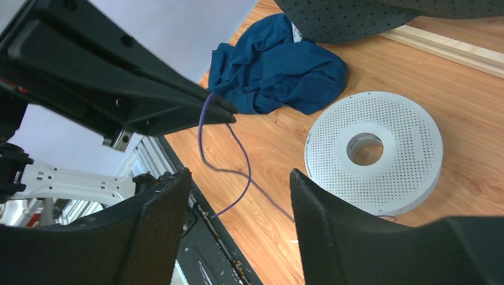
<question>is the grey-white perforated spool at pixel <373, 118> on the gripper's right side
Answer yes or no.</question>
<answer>Yes.</answer>
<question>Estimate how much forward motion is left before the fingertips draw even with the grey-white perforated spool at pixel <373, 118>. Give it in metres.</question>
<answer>Around 0.21 metres.</answer>
